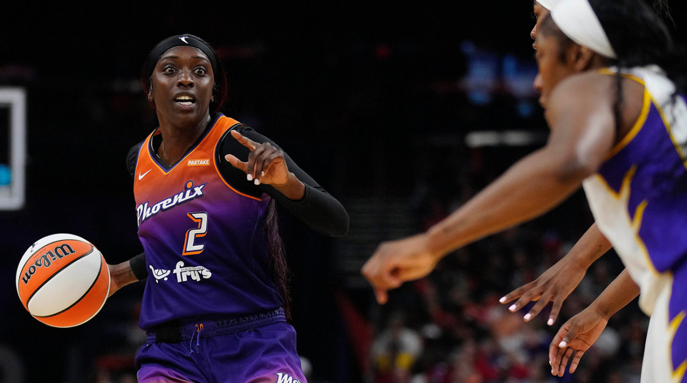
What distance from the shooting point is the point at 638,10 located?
431cm

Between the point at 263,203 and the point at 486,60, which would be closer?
the point at 263,203

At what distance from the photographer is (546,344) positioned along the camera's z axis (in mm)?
18937

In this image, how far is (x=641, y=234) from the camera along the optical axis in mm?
4105

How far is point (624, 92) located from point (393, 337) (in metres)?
18.0

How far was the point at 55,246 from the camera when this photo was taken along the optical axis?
285 inches

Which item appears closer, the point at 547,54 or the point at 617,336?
the point at 547,54

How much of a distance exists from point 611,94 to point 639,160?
213mm

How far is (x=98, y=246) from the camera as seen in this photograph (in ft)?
80.0

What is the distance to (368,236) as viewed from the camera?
29.2 metres

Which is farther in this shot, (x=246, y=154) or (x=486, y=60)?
(x=486, y=60)

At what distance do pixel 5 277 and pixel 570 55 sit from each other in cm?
2042

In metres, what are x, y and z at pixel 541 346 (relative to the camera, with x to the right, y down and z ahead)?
(2.51, 1.96, 18.83)

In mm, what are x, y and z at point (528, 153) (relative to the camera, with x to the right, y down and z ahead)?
(4115, -836, 33062)

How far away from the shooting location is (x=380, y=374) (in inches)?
848

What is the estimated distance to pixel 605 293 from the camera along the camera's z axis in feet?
19.0

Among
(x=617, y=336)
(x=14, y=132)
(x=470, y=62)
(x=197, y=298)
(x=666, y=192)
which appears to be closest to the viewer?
(x=666, y=192)

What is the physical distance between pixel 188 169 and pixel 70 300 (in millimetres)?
1004

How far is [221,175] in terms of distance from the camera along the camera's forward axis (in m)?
6.41

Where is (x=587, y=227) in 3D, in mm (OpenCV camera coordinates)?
(4579, 673, 27891)

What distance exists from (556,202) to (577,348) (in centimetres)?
233

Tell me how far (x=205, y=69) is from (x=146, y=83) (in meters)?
0.41

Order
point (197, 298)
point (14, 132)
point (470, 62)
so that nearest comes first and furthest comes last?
point (197, 298), point (14, 132), point (470, 62)
